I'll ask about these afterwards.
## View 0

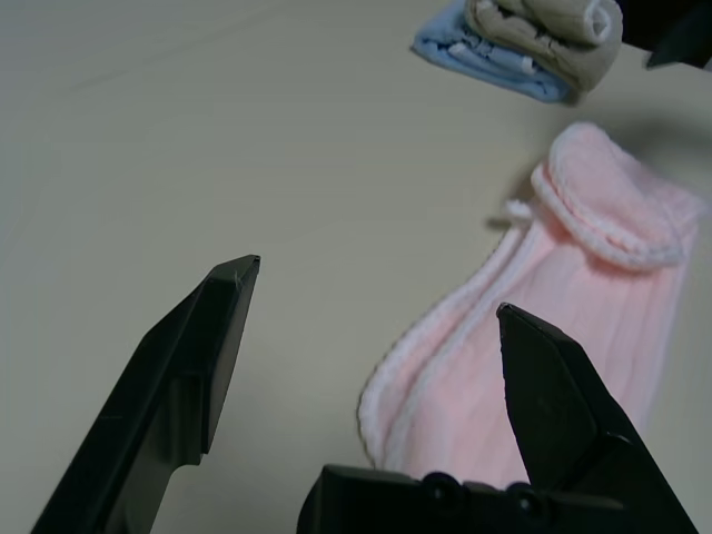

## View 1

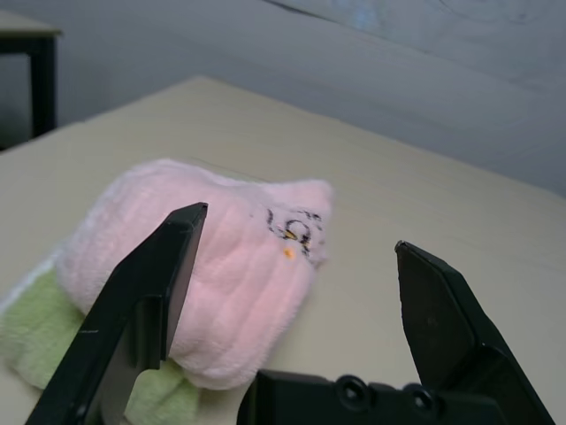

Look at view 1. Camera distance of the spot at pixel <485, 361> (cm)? 8.0 cm
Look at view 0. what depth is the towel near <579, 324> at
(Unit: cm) 26.5 cm
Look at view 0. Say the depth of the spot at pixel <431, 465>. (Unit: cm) 21.9 cm
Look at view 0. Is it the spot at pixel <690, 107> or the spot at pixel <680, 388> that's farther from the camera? the spot at pixel <690, 107>
